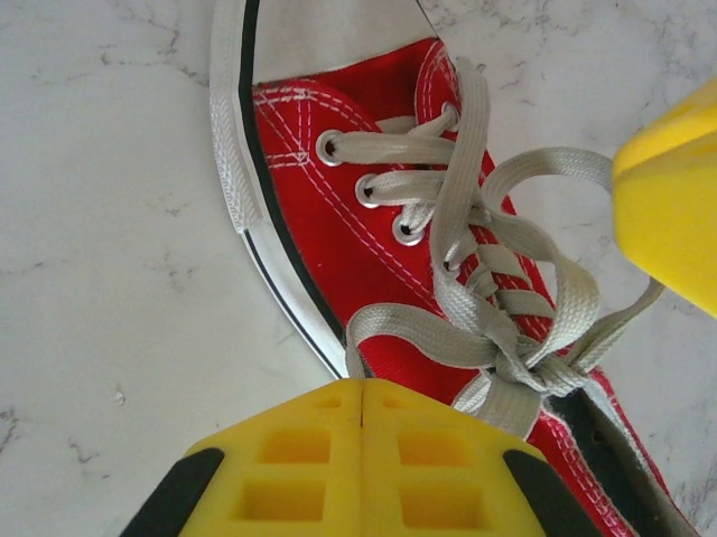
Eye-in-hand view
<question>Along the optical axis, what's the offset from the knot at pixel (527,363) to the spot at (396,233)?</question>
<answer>37 millimetres</answer>
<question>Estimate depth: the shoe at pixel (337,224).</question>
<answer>126 millimetres</answer>
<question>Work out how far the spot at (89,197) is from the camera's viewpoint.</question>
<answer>125 millimetres</answer>
